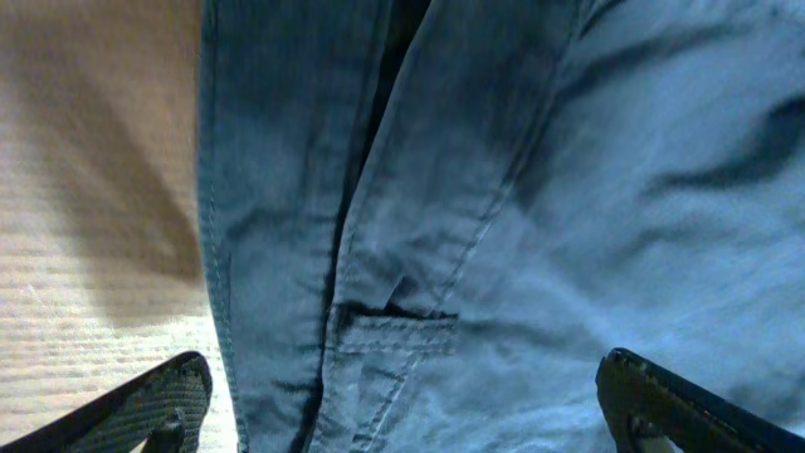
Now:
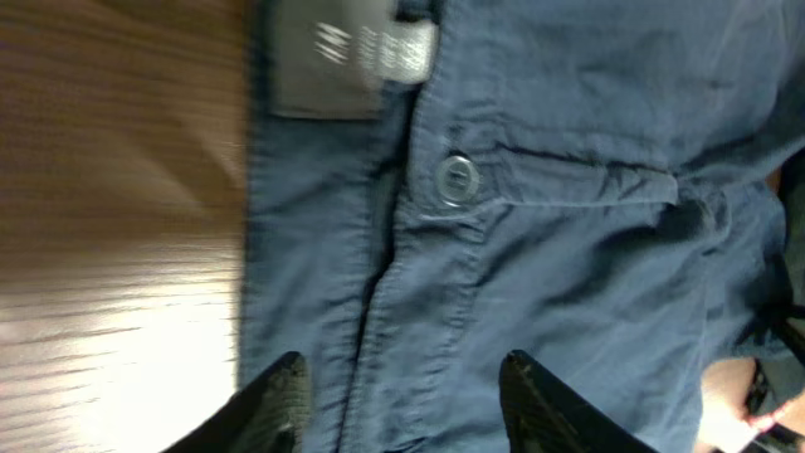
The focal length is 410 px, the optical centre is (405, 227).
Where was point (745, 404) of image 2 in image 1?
out of view
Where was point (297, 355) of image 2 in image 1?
on the gripper
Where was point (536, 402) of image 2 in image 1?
on the gripper
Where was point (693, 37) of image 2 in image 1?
out of view
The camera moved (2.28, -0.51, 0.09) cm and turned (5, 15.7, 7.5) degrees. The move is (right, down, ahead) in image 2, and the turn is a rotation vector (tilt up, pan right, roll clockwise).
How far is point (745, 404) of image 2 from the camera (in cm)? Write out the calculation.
Match in image 1: out of view, so can't triangulate
Depth by eye ≈ 57.7 cm
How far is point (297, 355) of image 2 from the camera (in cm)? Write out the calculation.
Match in image 1: it moves with the camera, so can't triangulate
Depth by eye ≈ 8.8 cm
